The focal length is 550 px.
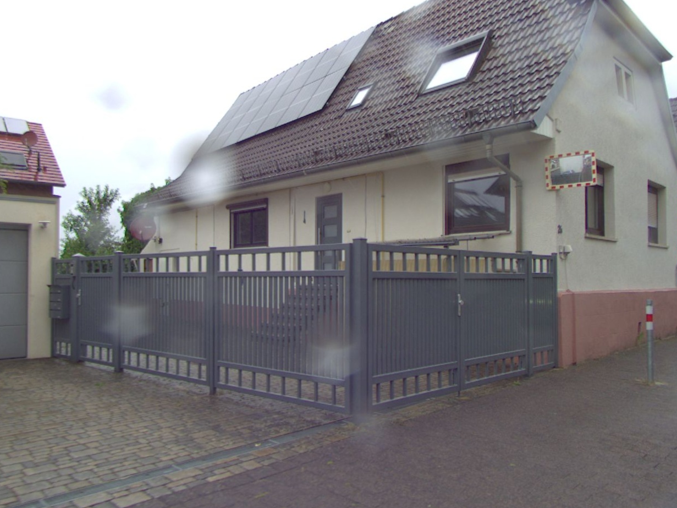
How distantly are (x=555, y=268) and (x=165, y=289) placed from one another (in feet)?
18.8

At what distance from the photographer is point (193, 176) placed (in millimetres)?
17984

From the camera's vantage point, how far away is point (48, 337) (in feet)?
28.7

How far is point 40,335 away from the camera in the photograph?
867 centimetres

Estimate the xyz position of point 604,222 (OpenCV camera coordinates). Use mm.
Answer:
(4893, -568, 10978)

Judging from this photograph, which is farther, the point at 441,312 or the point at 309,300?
the point at 441,312

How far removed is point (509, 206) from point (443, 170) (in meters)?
1.42

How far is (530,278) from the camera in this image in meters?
7.92

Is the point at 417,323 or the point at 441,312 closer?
the point at 417,323

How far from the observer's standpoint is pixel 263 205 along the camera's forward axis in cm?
1419

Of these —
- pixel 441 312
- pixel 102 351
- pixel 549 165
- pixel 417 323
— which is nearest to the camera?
pixel 417 323

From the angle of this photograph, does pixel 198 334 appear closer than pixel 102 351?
Yes

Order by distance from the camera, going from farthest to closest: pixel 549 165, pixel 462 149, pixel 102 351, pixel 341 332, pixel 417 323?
pixel 462 149 > pixel 549 165 > pixel 102 351 > pixel 417 323 > pixel 341 332

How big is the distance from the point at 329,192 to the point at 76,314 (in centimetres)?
622

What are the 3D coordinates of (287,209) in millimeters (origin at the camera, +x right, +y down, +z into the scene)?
(-1277, -1058, 13524)

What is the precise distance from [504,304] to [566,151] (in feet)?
9.06

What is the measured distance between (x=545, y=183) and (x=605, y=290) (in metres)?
2.25

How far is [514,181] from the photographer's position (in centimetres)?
941

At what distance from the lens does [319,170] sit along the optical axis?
38.4 feet

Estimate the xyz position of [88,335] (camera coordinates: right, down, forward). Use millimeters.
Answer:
(-3910, 1225, 8109)

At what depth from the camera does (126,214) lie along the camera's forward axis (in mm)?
24886

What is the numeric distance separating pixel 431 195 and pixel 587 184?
2670 millimetres

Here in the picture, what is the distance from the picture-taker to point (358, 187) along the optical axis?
11846mm
